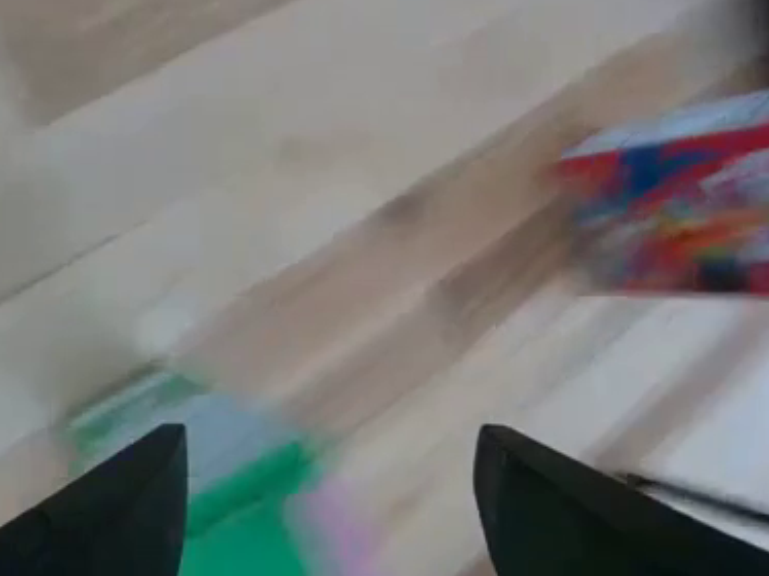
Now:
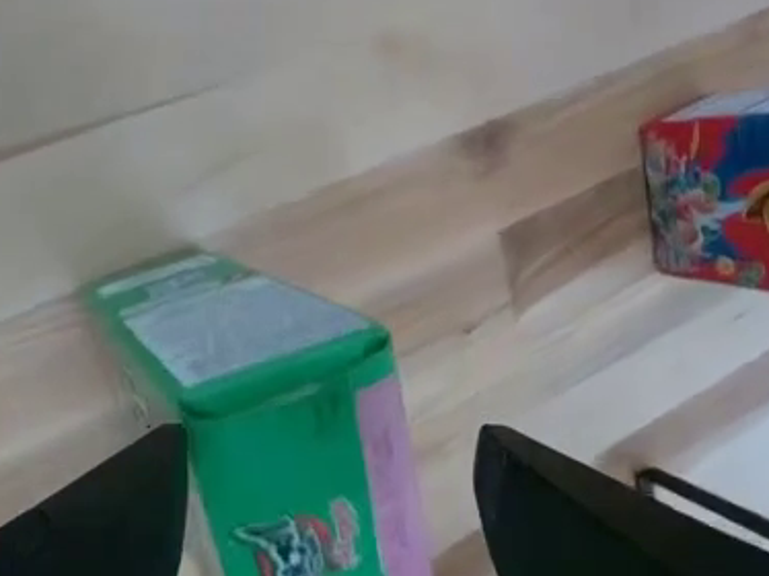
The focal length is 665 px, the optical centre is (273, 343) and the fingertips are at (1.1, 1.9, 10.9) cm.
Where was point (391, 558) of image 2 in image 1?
out of view
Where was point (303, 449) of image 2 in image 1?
[258, 553]
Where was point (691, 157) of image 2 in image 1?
[597, 186]
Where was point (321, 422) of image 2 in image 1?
[271, 528]
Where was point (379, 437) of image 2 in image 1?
[322, 532]
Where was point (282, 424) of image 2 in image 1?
[241, 532]
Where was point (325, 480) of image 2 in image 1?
out of view
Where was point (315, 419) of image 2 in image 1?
[267, 526]
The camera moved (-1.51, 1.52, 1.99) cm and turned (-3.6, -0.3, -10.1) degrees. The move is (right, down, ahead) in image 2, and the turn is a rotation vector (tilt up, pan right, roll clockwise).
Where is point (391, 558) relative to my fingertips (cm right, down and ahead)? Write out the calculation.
Same point in image 1: out of view, so can't triangulate
Estimated depth ≈ 13.2 cm
Right of the camera = (x − centre x) × depth ÷ focal length = (391 − 273) × 13.2 ÷ 665 = 2.3 cm
Down from the camera = (y − centre y) × depth ÷ focal length = (558 − 343) × 13.2 ÷ 665 = 4.3 cm
Offset = (right, down, depth) − fingertips = (2.3, 4.3, 13.2) − (1.1, 1.9, 10.9) = (1.2, 2.4, 2.3) cm
Is that point where the fingertips would close? no
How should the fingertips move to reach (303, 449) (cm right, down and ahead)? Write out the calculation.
Same point in image 1: (258, 553)
Lens distortion: small
With the camera's turn undone = (258, 553) rotated by (3.6, 0.3, 10.1) degrees = (229, 503)
Parallax in x = 229 − 303 = -74 px
Pixels from centre = 229 − 273 = -44 px
Depth = (focal length × move right − pixels from centre × move ahead) ÷ parallax = (665 × (-1.51) − (-44) × 1.99) ÷ (-74) = (-1004.15 − (-87.56)) ÷ (-74) = -916.59 ÷ (-74) = 12.4 cm
Right of the camera = (x − centre x) × depth ÷ focal length = (303 − 273) × 12.4 ÷ 665 = 0.6 cm
Down from the camera = (y − centre y) × depth ÷ focal length = (449 − 343) × 12.4 ÷ 665 = 2.0 cm
Offset = (right, down, depth) − fingertips = (0.6, 2.0, 12.4) − (1.1, 1.9, 10.9) = (-0.5, 0.1, 1.5) cm
Is that point where the fingertips would close? maybe
